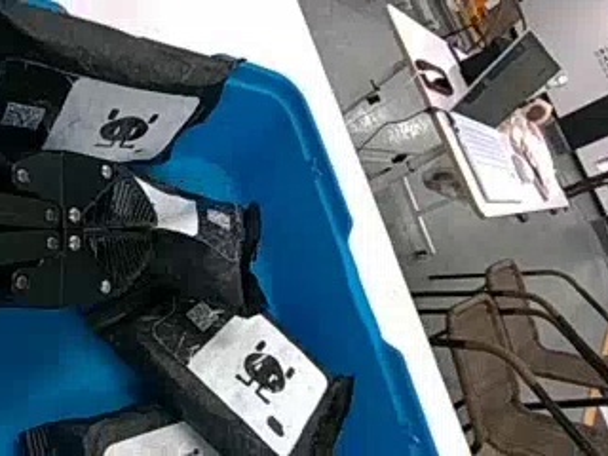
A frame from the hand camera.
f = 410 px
Looking at this photo, would you say pixel (356, 185) is nearer to the camera than the white label at pixel (257, 377)? Yes or no?
=> No.
Report the depth value at the small square code at pixel (204, 316).
=> About 224mm.
In this image, which is closer: pixel (405, 306) or the pouch at pixel (204, 266)?
=> The pouch at pixel (204, 266).
How far does pixel (130, 341) lie from the point of view of this shot?
=> About 202mm.
What's the depth of pixel (147, 382) in this frame?
=> About 219mm.
What's the 3D distance pixel (559, 318) to the pouch at pixel (204, 266)?
=> About 1492mm.
When you look at this picture and think about how far things are from the camera, which would you say is nearer, pixel (538, 46) or pixel (559, 318)?
=> Pixel (538, 46).
